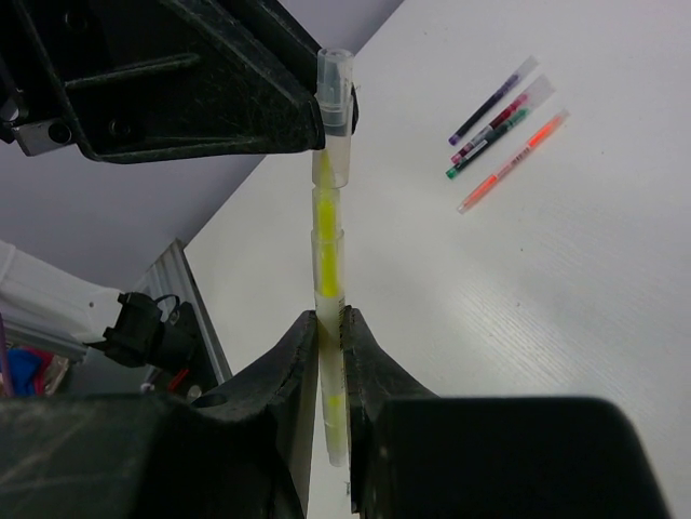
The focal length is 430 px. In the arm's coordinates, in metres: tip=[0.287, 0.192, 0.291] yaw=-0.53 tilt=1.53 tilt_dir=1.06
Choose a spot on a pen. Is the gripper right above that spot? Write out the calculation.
Pen: at (557, 119)
Where the gripper would land: (528, 462)
Gap right in the picture ≈ 0.122 m
Gap up in the picture ≈ 0.325 m
Picture right, in the arm's axes = (cos(yaw), sin(yaw)) = (cos(-0.53), sin(-0.53)) = (0.863, -0.506)
Picture up, in the arm's axes = (-sin(yaw), cos(yaw)) = (0.506, 0.863)
Move = gap right × picture right + gap up × picture up = 0.122 × (0.863, -0.506) + 0.325 × (0.506, 0.863) = (0.270, 0.219) m
New position = tip + move = (0.287, 0.192) + (0.270, 0.219) = (0.557, 0.411) m
Distance to move = √(0.270² + 0.219²) = 0.348 m
Lined up (within 0.02 m)? 0.348 ≥ 0.02, so no
